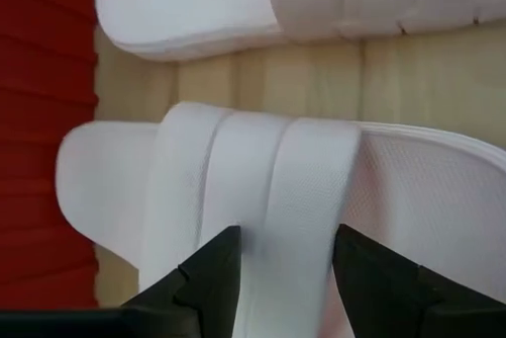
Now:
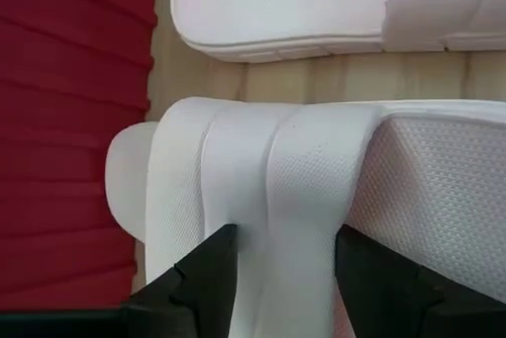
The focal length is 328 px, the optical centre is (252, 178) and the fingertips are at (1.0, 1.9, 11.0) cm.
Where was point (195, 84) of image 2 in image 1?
[133, 83]
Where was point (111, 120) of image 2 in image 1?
[62, 117]
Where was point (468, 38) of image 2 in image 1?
[353, 25]
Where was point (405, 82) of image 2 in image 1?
[315, 74]
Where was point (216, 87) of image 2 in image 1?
[153, 87]
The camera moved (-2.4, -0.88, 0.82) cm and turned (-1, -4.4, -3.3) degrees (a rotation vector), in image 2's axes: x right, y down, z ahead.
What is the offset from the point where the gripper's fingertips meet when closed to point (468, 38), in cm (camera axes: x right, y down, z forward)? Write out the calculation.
In image 1: (353, 25)
Lens distortion: small
Without the rotation = (353, 25) rotated by (1, 4.4, 3.3) degrees = (392, 21)
Parallax in x = 392 − 468 = -76 px
Pixels from centre = 392 − 252 = 140 px
Depth = (focal length × move right − pixels from centre × move ahead) ÷ parallax = (328 × (-2.4) − 140 × 0.82) ÷ (-76) = (-787.2 − 114.8) ÷ (-76) = -902 ÷ (-76) = 11.9 cm
Right of the camera = (x − centre x) × depth ÷ focal length = (468 − 252) × 11.9 ÷ 328 = 7.8 cm
Down from the camera = (y − centre y) × depth ÷ focal length = (38 − 178) × 11.9 ÷ 328 = -5.1 cm
Offset = (right, down, depth) − fingertips = (7.8, -5.1, 11.9) − (1.0, 1.9, 11.0) = (6.8, -7.0, 0.9) cm
Between the fingers? no
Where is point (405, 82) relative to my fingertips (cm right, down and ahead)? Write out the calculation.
In image 1: (315, 74)
Lens distortion: small
Without the rotation = (315, 74) rotated by (1, 4.4, 3.3) degrees = (348, 70)
Parallax in x = 348 − 405 = -57 px
Pixels from centre = 348 − 252 = 96 px
Depth = (focal length × move right − pixels from centre × move ahead) ÷ parallax = (328 × (-2.4) − 96 × 0.82) ÷ (-57) = (-787.2 − 78.72) ÷ (-57) = -865.92 ÷ (-57) = 15.2 cm
Right of the camera = (x − centre x) × depth ÷ focal length = (405 − 252) × 15.2 ÷ 328 = 7.1 cm
Down from the camera = (y − centre y) × depth ÷ focal length = (82 − 178) × 15.2 ÷ 328 = -4.4 cm
Offset = (right, down, depth) − fingertips = (7.1, -4.4, 15.2) − (1.0, 1.9, 11.0) = (6.1, -6.3, 4.2) cm
Between the fingers? no
